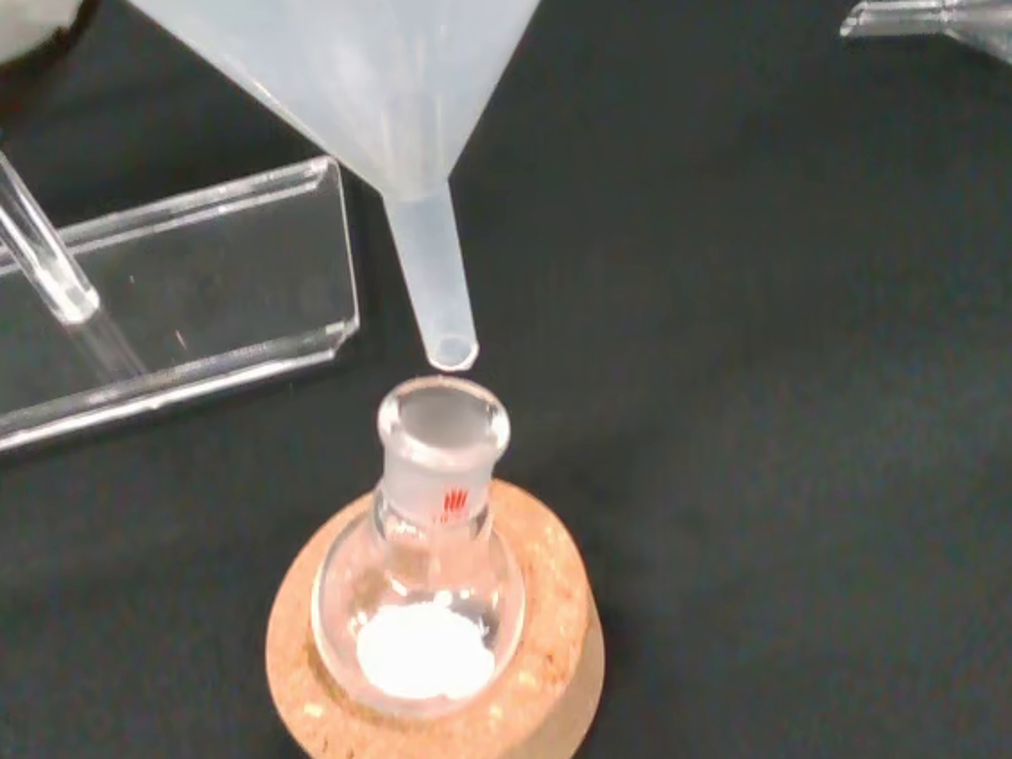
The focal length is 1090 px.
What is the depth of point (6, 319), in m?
0.402
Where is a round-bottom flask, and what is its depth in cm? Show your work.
Pixel: (420, 591)
Endpoints: (418, 380), (418, 716)
Size in pixels = 716 - 380 = 336 px
Physical size ≈ 7.6 cm
Distance = focal length · physical size / size in pixels = 1090 · 7.6 / 336 = 24.7 cm
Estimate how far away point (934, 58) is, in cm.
40.2
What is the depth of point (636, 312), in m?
0.349
